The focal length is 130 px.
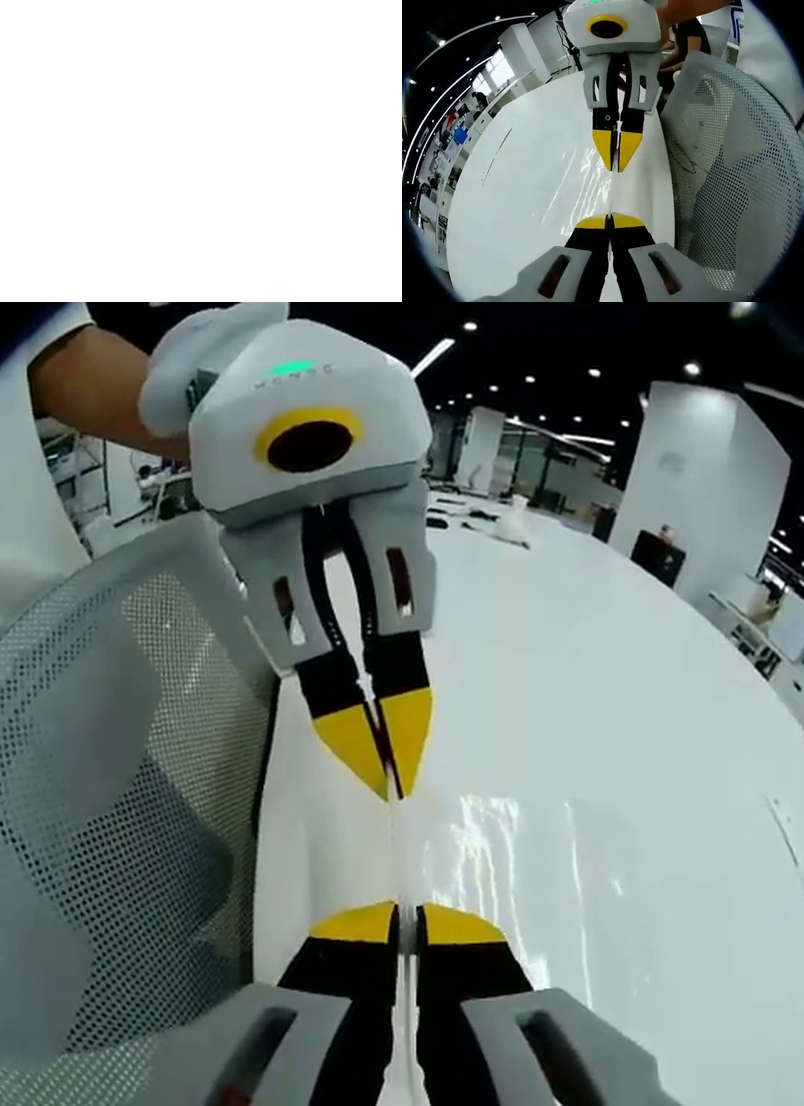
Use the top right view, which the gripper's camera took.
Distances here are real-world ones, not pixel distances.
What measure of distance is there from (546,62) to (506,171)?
514.4cm

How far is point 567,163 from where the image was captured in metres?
0.267

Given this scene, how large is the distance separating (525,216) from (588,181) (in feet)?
0.512

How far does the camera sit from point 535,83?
10.485 ft

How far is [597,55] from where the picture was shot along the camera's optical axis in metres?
0.111

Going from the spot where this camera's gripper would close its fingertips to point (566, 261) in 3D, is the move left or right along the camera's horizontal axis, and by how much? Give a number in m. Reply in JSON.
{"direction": "left", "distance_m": 0.018}

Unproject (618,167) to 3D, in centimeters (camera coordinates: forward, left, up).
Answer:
(14.5, -1.3, -1.7)

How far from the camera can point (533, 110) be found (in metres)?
0.511

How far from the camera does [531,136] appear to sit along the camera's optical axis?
381 millimetres

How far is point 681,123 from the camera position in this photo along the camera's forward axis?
0.697 feet

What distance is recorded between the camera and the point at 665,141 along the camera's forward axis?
0.236 meters

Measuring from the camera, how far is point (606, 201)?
19.8cm

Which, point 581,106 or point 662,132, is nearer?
point 662,132

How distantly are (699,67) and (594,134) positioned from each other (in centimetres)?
20.4

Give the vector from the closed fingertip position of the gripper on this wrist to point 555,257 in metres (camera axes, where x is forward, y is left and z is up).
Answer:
(-0.077, 0.023, -0.002)

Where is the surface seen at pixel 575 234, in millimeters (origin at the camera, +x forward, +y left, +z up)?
(73, 20, -54)

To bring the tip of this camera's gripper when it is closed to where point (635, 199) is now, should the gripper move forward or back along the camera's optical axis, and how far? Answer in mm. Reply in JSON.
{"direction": "forward", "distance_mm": 63}

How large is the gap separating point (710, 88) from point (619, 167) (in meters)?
0.179

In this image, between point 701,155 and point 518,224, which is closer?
point 701,155

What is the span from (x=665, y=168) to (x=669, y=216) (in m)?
0.079

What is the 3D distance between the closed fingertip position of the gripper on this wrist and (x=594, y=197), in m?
0.088

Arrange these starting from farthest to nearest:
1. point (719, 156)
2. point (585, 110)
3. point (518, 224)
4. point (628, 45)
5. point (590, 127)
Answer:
point (585, 110) > point (590, 127) > point (518, 224) > point (719, 156) > point (628, 45)

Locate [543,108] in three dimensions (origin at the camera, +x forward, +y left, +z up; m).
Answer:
(0.490, 0.265, 0.180)

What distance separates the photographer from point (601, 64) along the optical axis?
11.3 cm

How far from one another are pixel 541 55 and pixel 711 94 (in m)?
5.382

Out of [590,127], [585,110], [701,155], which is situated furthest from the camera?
[585,110]

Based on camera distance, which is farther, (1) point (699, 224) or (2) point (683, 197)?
(2) point (683, 197)
